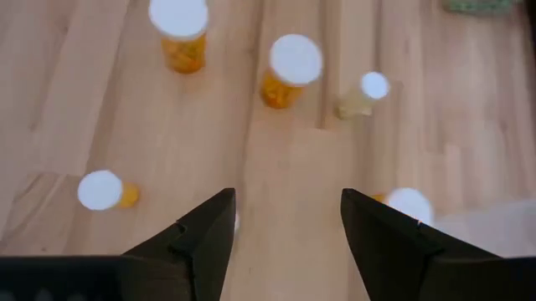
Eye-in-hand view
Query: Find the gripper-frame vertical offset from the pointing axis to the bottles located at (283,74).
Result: Move 0.038 meters up.
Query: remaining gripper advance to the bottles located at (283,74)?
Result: 0.134 meters more.
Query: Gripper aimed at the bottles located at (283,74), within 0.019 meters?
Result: no
